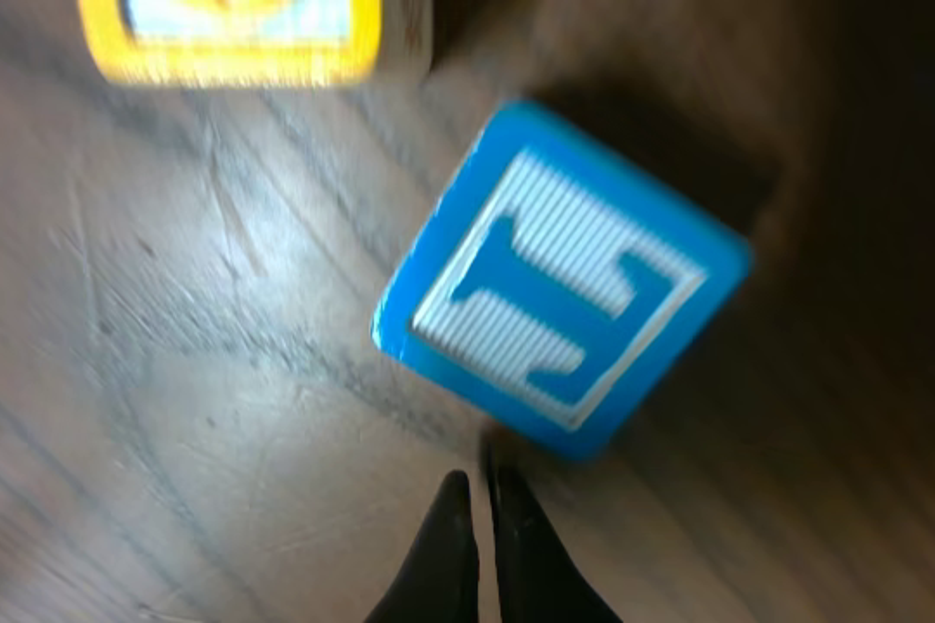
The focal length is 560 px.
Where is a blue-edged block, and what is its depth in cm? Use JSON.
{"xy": [568, 276], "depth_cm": 6.8}
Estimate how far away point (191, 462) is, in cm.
10.8
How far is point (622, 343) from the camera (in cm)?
7.0
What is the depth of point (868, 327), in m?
0.086
